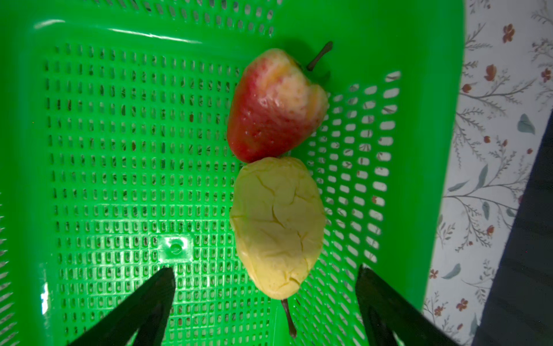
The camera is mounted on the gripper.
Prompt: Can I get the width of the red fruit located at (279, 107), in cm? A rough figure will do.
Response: 7 centimeters

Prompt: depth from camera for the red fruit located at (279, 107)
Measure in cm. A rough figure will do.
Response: 11 centimeters

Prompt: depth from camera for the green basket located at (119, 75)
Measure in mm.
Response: 138 millimeters

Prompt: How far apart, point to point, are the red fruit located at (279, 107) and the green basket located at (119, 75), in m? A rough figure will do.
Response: 0.12 meters

